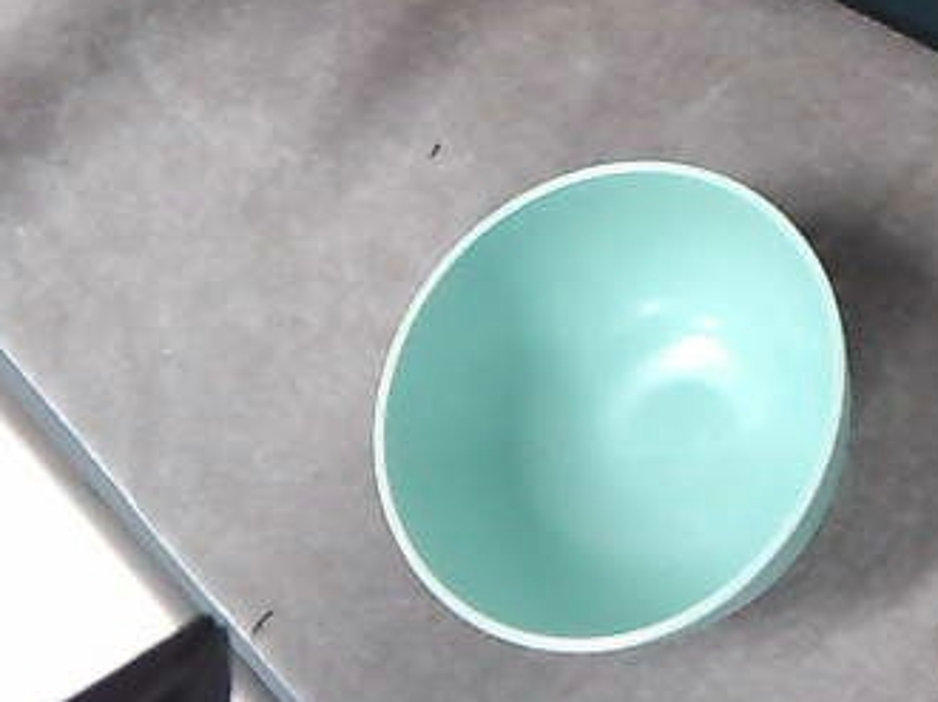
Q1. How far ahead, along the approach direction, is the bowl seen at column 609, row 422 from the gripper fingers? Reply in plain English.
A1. Projected onto the approach axis, the distance from the fingertips to the bowl seen at column 609, row 422 comes to 21.6 cm.

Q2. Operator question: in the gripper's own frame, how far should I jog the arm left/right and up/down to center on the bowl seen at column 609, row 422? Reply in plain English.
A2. Aligning the claw with the bowl seen at column 609, row 422 in the gripper's own frame takes 0.5 cm to the right and 7.5 cm down.

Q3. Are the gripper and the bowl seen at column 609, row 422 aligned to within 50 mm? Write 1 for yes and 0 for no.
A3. 0

